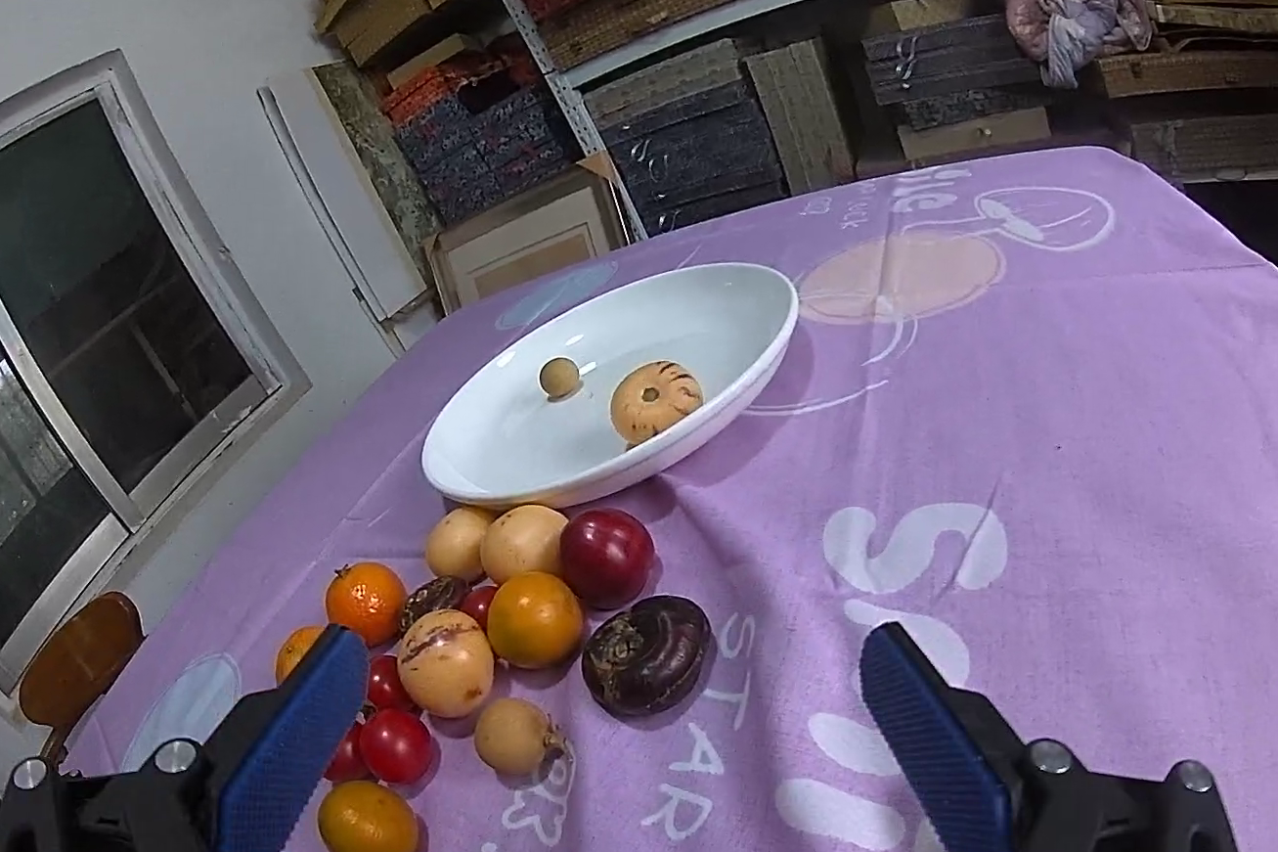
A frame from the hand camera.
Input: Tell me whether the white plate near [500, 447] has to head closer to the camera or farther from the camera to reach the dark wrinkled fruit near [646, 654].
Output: closer
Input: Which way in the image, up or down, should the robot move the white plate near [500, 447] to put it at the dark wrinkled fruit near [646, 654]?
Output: down
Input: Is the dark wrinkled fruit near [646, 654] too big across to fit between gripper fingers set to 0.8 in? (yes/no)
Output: Yes.
